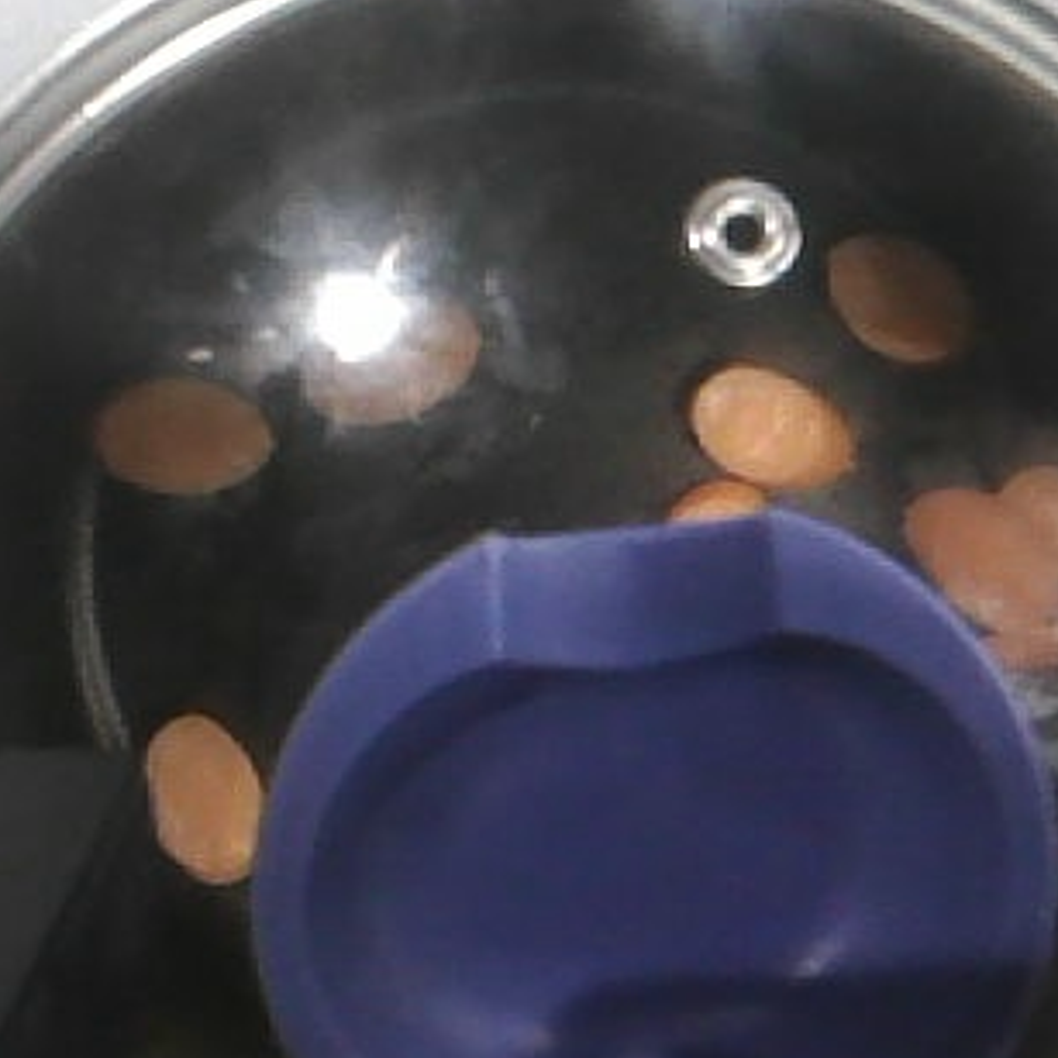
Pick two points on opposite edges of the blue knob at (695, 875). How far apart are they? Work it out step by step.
Actual size ~ 6.1 cm
Edge pixels: (258, 934), (1053, 827)
Size in the image = sqrt((1053 - 258)**2 + (934 - 827)**2) = 802 px
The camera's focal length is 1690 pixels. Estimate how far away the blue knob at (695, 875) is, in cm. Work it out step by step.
Depth = focal length * actual size / size in the image = 1690 * 6.1 / 802 = 12.9 cm
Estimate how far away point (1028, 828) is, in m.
0.132
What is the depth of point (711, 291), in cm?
25.2
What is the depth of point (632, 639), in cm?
12.7
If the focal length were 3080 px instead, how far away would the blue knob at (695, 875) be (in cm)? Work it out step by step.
Depth = focal length * actual size / size in the image = 3080 * 6.1 / 802 = 23.4 cm
